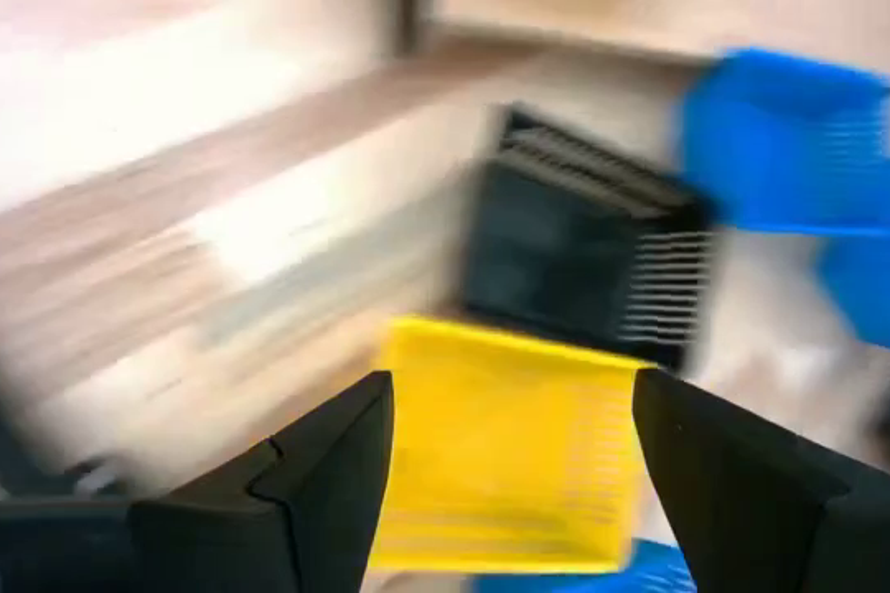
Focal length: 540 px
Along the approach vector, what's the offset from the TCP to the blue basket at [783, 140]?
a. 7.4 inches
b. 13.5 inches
b

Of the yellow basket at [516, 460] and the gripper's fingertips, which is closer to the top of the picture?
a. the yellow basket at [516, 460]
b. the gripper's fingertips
b

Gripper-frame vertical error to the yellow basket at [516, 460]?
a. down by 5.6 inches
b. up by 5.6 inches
a

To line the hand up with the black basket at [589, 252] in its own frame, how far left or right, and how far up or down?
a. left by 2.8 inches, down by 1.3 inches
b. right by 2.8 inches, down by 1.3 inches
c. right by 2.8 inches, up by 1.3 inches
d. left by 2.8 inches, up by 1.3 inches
b

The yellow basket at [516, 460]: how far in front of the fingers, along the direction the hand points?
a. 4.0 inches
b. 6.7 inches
b

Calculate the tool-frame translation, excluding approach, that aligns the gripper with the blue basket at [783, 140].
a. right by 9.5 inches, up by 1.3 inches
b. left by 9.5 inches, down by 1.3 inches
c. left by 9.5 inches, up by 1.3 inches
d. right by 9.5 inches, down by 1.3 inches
a

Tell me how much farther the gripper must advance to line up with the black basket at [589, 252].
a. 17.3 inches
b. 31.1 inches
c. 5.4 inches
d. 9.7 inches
d

